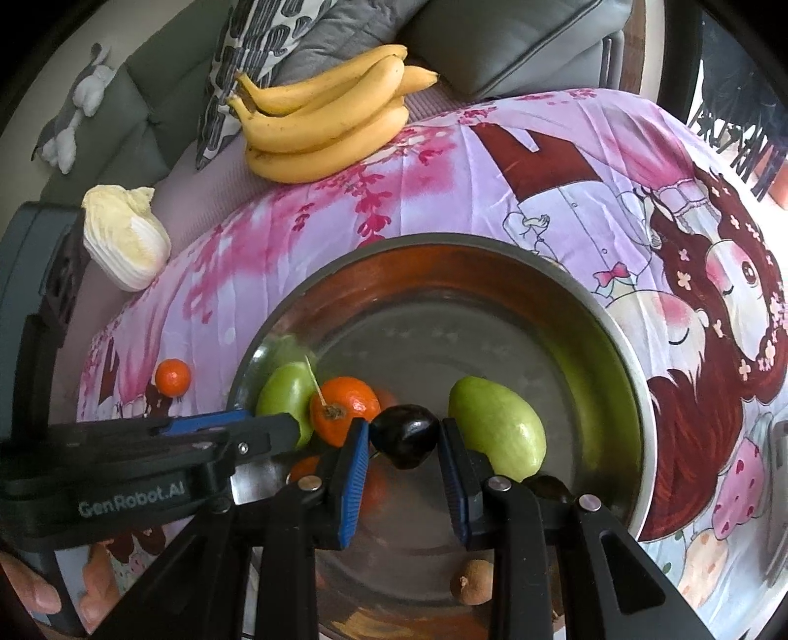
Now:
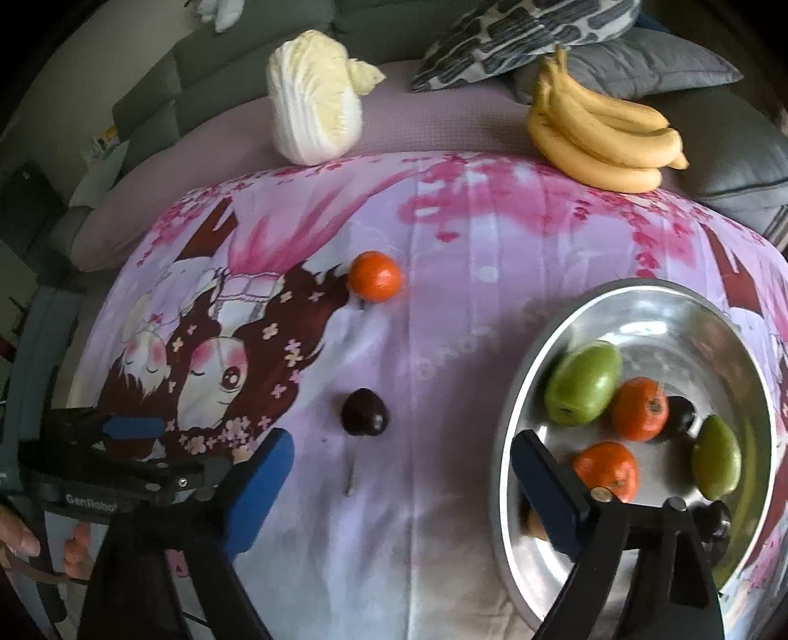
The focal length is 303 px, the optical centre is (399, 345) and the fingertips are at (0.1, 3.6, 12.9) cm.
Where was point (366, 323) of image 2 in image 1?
[182, 411]
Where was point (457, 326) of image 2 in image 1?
[216, 392]
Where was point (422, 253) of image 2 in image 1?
[197, 340]
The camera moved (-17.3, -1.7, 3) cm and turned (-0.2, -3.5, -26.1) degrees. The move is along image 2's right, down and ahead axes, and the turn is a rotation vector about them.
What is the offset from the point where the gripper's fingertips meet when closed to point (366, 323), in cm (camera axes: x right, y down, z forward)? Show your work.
Match in image 1: (182, 411)
Lens distortion: too large to triangulate
Estimated depth ≈ 20.5 cm
Right of the camera = (x - centre x) · depth / focal length = (366 - 399) · 20.5 / 303 = -2.2 cm
Down from the camera = (y - centre y) · depth / focal length = (323 - 345) · 20.5 / 303 = -1.5 cm
From the fingertips = (right, down, depth) - fingertips = (-2.2, -1.5, 20.5) - (0.1, 3.6, 12.9) = (-2.3, -5.1, 7.6) cm
Is that point where the fingertips would close? no
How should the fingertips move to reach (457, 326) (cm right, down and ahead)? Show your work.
Match in image 1: (216, 392)
Lens distortion: too large to triangulate
Estimated depth ≈ 19.1 cm
Right of the camera = (x - centre x) · depth / focal length = (457 - 399) · 19.1 / 303 = 3.7 cm
Down from the camera = (y - centre y) · depth / focal length = (326 - 345) · 19.1 / 303 = -1.2 cm
From the fingertips = (right, down, depth) - fingertips = (3.7, -1.2, 19.1) - (0.1, 3.6, 12.9) = (3.6, -4.8, 6.2) cm
Is that point where the fingertips would close? no
